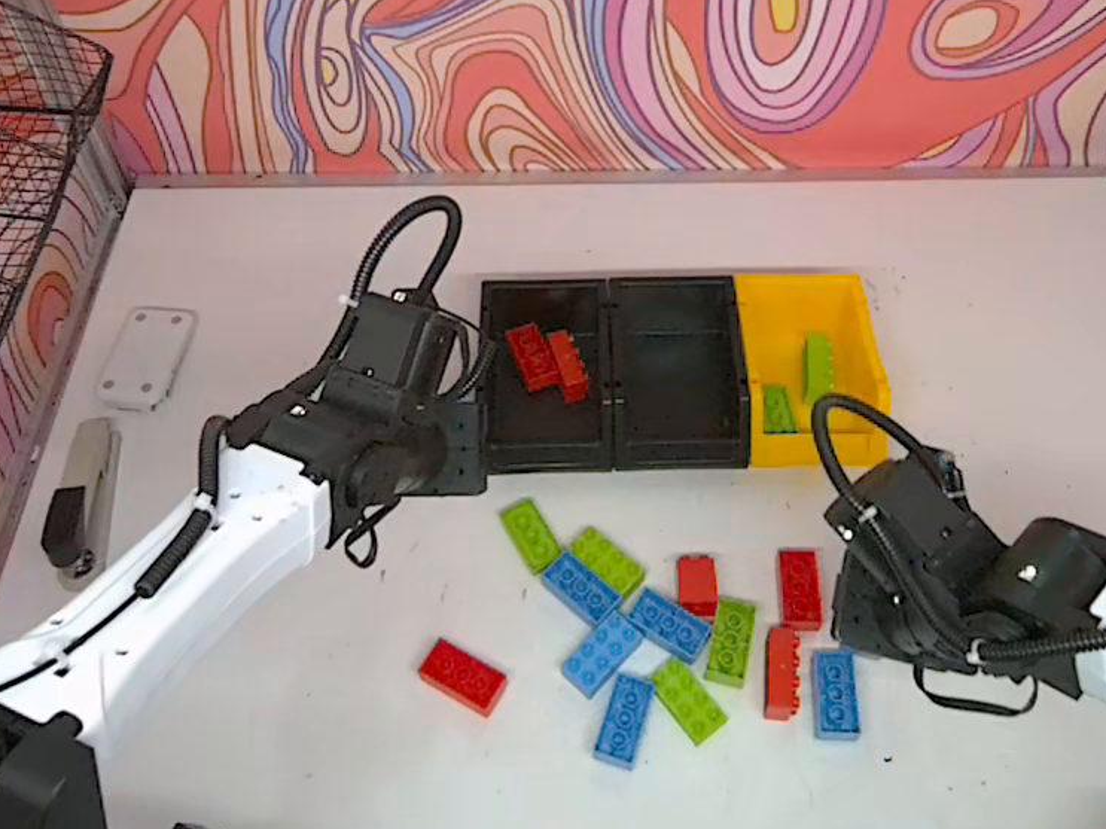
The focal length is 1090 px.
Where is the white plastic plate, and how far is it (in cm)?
(152, 347), 107.3 cm
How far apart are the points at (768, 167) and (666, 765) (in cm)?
69.6
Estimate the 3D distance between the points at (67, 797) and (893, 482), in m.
0.445
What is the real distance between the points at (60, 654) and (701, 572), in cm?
56.0
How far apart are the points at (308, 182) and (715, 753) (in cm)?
78.5
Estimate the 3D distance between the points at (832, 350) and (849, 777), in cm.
38.6
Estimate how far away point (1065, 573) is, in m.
0.587
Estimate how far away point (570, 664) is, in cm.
86.7
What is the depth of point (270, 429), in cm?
59.4
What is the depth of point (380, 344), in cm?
66.1
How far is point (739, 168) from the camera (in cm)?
128.9
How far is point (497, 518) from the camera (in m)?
0.961
